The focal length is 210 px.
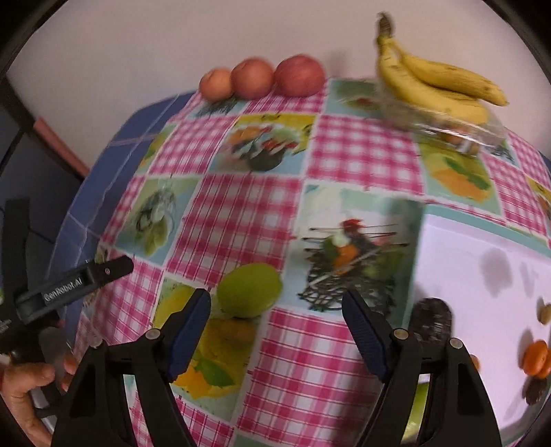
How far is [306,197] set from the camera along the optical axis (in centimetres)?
19.5

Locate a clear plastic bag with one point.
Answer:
(454, 132)

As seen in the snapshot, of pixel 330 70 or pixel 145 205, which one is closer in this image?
pixel 145 205

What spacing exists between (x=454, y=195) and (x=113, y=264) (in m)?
0.329

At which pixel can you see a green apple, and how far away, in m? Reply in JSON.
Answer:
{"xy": [249, 291], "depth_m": 0.142}

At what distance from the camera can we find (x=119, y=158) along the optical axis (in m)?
0.347

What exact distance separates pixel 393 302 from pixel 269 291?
0.099m

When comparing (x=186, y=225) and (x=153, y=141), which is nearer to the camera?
(x=186, y=225)

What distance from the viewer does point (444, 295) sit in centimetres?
12.8

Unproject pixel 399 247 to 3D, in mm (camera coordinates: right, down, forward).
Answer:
(108, 10, 159)

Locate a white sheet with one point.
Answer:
(482, 268)

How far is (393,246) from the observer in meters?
0.161

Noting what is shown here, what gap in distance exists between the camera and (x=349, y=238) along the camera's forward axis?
17.3cm

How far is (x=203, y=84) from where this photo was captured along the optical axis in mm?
286

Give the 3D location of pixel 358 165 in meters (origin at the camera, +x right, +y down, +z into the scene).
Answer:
(0.085, -0.072, 0.194)

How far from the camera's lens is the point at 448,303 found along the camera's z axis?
0.408ft

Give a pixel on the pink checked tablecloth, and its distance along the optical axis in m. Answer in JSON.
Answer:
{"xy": [362, 158], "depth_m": 0.196}

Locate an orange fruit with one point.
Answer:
(535, 358)

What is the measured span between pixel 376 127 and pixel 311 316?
0.755 feet

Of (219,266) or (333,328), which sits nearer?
(333,328)

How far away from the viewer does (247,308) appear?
0.462 ft

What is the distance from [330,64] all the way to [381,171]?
24.8 cm
